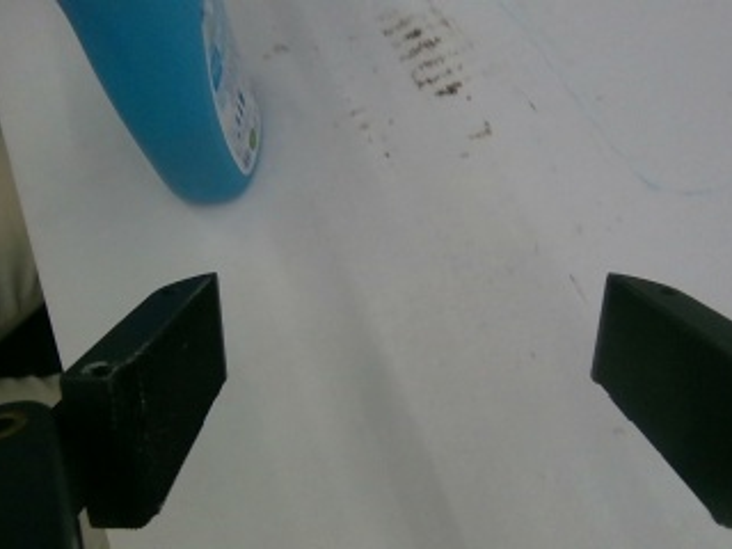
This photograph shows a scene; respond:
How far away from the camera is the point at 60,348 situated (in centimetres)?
23.3

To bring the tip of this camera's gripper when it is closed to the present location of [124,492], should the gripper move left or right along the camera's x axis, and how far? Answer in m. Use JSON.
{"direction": "left", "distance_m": 0.041}

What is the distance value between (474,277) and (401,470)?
9.5cm

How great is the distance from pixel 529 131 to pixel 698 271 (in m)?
0.110

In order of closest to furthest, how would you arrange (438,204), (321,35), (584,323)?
(584,323) < (438,204) < (321,35)

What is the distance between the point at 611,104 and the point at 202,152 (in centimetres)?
22.2

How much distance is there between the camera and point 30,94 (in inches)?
11.13

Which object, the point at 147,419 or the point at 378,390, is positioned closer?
the point at 147,419

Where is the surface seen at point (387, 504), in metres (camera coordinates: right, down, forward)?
(0.009, 0.097, 0.209)

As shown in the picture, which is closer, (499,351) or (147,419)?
(147,419)

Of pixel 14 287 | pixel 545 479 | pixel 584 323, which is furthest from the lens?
pixel 14 287

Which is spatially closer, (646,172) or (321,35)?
(646,172)

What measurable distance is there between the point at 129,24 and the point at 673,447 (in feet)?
0.596

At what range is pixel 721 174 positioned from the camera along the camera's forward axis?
0.860 feet

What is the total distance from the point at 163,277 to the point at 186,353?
17.5cm

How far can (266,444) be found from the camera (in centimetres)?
21.7

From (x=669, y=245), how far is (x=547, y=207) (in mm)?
62

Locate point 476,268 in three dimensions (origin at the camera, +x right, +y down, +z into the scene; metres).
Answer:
(0.054, -0.003, 0.244)

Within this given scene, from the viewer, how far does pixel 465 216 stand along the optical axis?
25.4 centimetres

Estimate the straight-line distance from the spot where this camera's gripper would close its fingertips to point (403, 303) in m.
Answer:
0.127

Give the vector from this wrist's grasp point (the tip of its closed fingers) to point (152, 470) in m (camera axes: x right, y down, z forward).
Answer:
(-0.039, 0.022, -0.041)

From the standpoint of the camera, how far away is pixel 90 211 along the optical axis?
257mm

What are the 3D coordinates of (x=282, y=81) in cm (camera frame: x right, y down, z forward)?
(-4.8, -11.1, 28.3)

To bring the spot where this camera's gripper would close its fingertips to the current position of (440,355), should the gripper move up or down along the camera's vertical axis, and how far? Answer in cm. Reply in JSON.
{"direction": "down", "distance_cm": 3.1}

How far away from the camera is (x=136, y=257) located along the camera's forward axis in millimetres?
248

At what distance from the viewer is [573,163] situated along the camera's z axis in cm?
26.4

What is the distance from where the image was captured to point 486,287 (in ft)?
0.792
